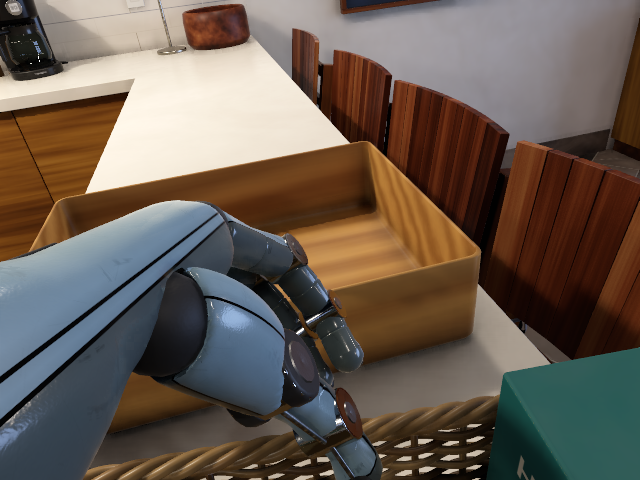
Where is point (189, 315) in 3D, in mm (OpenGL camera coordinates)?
(-29, -17, -103)

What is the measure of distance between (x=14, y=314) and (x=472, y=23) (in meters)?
2.629

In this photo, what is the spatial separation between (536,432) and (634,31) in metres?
3.175

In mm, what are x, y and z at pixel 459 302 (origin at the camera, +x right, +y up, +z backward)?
(114, -51, -378)

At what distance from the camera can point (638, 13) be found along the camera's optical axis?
8.226 feet

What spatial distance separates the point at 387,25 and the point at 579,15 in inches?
42.31

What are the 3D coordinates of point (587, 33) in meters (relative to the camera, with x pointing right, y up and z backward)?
(1.446, 1.116, -2.493)

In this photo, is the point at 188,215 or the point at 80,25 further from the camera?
the point at 80,25

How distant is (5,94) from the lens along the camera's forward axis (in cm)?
152.0

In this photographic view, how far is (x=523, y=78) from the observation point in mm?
2535

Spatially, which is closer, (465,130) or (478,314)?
(478,314)

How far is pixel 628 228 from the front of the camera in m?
0.592

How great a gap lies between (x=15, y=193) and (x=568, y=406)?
6.231 ft

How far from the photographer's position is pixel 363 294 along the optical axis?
34.8 centimetres

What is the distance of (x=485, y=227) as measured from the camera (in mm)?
878

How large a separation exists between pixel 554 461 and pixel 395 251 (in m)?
0.389

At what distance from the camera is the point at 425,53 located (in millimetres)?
2332

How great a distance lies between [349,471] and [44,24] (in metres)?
2.276

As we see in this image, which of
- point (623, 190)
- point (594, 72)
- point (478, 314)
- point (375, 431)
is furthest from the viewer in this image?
point (594, 72)

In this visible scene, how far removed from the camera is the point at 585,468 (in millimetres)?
135

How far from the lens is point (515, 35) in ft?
7.874

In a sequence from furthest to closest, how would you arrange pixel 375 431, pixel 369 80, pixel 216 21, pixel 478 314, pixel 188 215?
pixel 216 21, pixel 369 80, pixel 478 314, pixel 375 431, pixel 188 215
